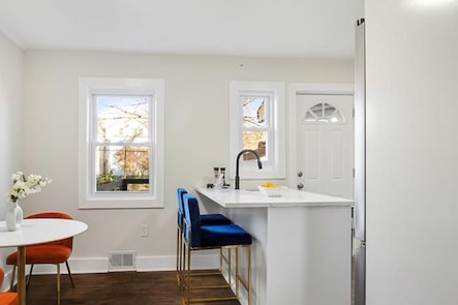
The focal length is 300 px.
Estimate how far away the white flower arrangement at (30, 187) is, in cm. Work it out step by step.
Edges: (11, 181), (51, 181)
Physical span ~ 29.8 cm
Span in the image = 51 - 11 = 40 px
Distance = focal length * physical span / span in the image = 300 * 29.8 / 40 = 223.5 cm
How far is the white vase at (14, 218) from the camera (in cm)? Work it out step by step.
Edges: (14, 201), (13, 231)
Physical span ~ 21.2 cm
Span in the image = sqrt((14 - 13)**2 + (231 - 201)**2) = 30 px
Distance = focal length * physical span / span in the image = 300 * 21.2 / 30 = 212.0 cm
